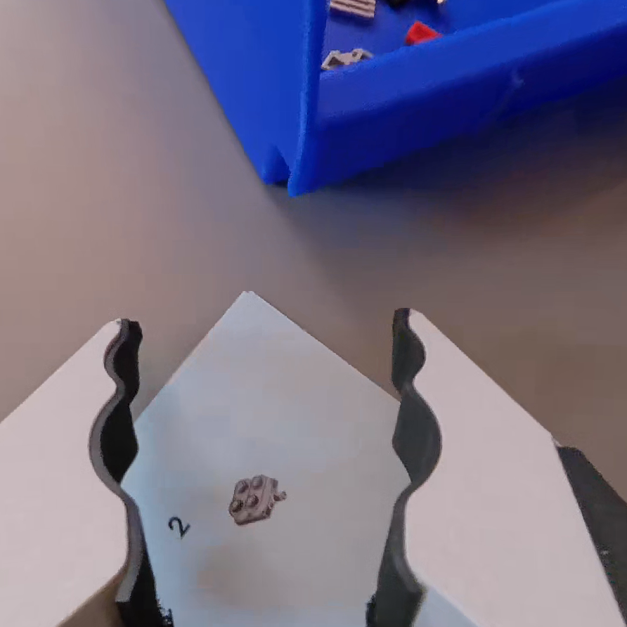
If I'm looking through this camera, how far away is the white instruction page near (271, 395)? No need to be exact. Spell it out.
Sixteen centimetres.

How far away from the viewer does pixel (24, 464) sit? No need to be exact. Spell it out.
Eight centimetres.

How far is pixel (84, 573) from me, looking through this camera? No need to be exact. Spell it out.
Seven centimetres.

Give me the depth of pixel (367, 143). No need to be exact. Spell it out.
Fifteen centimetres.

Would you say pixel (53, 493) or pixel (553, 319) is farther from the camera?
Pixel (553, 319).

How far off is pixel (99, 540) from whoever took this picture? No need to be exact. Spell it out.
Seven centimetres.

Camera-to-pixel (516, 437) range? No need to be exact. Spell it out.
Nine centimetres.

